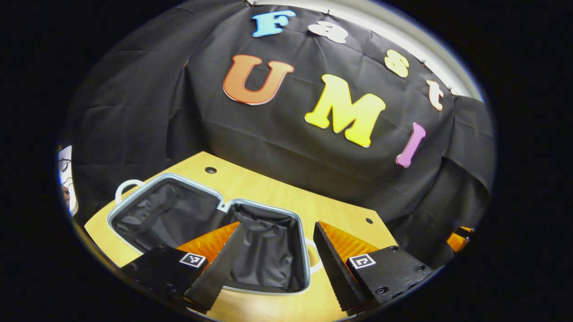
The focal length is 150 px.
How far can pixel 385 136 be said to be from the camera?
2.049 feet

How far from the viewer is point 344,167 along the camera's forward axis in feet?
2.252

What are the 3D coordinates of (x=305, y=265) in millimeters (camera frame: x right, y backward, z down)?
(42, -243, 257)

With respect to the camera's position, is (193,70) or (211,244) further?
(193,70)

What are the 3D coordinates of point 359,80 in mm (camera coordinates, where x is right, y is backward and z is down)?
(353, -543, -444)

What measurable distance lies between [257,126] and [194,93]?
1.334 ft

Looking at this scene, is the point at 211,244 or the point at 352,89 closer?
the point at 211,244

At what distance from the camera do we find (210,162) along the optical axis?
61.7 centimetres

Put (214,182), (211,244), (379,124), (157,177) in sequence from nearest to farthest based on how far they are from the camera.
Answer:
1. (211,244)
2. (157,177)
3. (214,182)
4. (379,124)

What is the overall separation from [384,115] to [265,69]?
2.065 feet

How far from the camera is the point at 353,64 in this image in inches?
20.33

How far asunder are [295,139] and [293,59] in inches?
17.76

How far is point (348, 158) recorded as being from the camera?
2.186ft

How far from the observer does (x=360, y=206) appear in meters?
0.773

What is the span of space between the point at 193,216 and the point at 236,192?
9.38 inches

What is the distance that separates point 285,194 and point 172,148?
2.244 ft

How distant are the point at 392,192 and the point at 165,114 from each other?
141.0cm

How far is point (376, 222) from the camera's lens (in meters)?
0.643

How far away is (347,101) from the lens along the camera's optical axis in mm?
581

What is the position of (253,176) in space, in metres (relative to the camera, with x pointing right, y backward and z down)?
(-0.152, -0.667, 0.080)

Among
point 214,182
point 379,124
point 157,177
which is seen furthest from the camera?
point 379,124

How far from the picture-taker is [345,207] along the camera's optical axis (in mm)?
696

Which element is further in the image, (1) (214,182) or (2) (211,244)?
(1) (214,182)
